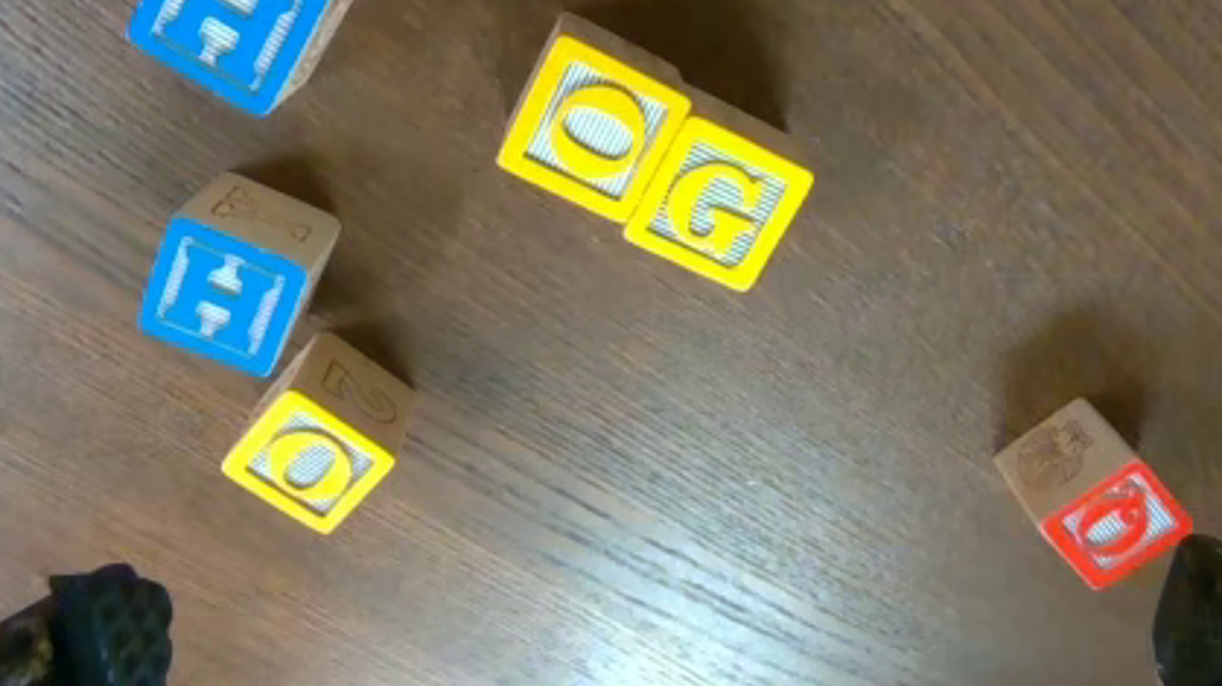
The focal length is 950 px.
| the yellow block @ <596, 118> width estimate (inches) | 1.2 |
